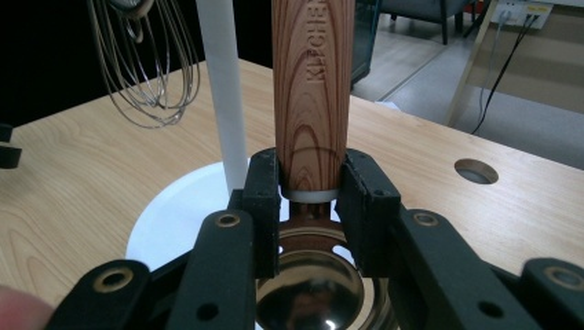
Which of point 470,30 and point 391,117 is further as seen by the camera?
point 470,30

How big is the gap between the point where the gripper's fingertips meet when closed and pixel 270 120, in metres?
0.353

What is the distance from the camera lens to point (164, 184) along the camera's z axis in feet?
1.119

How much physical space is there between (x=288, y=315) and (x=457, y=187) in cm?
32.6

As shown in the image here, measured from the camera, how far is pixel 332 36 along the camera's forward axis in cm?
8.5

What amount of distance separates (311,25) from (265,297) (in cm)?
7.9

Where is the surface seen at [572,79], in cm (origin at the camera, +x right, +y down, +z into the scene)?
(104.6, -32.0, 110.9)

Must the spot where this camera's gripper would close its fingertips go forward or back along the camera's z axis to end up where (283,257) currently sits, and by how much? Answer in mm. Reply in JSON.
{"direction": "back", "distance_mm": 23}

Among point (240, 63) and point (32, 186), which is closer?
point (32, 186)

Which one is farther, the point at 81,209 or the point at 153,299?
the point at 81,209

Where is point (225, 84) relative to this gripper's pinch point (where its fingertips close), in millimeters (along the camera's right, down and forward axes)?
(-49, -56, 70)

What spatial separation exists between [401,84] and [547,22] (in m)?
0.992

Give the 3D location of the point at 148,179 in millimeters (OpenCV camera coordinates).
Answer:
(-168, 17, 349)

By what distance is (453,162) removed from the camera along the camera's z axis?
0.380m

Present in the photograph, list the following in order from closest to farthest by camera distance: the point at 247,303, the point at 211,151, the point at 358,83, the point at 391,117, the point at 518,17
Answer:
the point at 247,303, the point at 211,151, the point at 391,117, the point at 518,17, the point at 358,83

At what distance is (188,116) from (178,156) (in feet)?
0.331

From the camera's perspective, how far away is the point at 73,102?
1.060 meters

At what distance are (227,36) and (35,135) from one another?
41.5cm

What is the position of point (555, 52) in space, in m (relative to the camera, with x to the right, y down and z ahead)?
(0.976, -0.414, 1.098)

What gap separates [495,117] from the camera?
176.8cm

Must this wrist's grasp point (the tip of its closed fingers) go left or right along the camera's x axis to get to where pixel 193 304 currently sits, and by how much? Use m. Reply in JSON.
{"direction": "left", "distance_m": 0.025}

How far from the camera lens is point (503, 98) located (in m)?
1.952

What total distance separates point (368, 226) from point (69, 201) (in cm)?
35.6

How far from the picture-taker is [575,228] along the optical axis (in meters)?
0.301

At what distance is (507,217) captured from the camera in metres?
0.310

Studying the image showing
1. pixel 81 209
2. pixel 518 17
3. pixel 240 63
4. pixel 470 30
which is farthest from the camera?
pixel 470 30

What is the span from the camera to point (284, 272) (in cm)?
8.8
